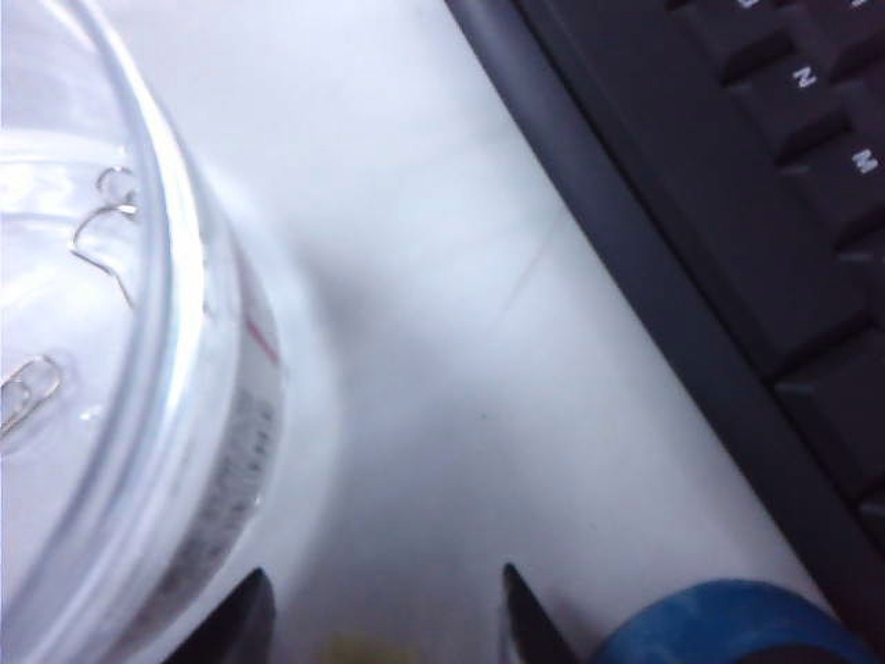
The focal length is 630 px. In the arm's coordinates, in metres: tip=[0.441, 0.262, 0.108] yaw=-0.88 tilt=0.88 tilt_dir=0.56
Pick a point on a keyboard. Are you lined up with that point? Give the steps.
Keyboard: at (736, 111)
Going straight down, the gripper lands at: (385, 568)
Offset right in the image ~ 0.060 m
Offset up in the image ~ 0.083 m
Image right, in the arm's axes = (cos(yaw), sin(yaw)) = (cos(-0.88), sin(-0.88)) = (0.637, -0.771)
Image up, in the arm's axes = (-sin(yaw), cos(yaw)) = (0.771, 0.637)
Move = offset right * image right + offset up * image up = 0.060 * (0.637, -0.771) + 0.083 * (0.771, 0.637) = (0.102, 0.007) m
Goal = tip + move = (0.441, 0.262) + (0.102, 0.007) = (0.543, 0.269) m
Distance to move = sqrt(0.102**2 + 0.007**2) = 0.102 m
Lined up (within 0.02 m)? 0.102 >= 0.02, so no
